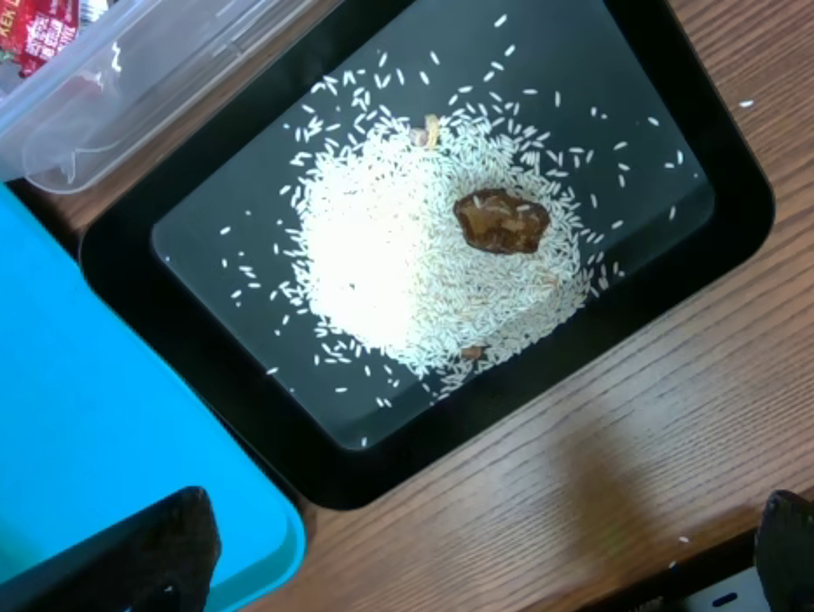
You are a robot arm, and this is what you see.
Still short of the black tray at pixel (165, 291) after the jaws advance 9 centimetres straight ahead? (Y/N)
Y.
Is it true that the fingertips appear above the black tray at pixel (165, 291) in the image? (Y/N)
N.
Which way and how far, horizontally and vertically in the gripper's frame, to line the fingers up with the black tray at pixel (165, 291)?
In the gripper's frame, pointing the fingers straight at the black tray at pixel (165, 291) calls for a shift of 16.6 centimetres to the left and 4.0 centimetres down.
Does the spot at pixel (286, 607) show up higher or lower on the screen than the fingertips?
In the image, the spot at pixel (286, 607) appears lower than the fingertips.
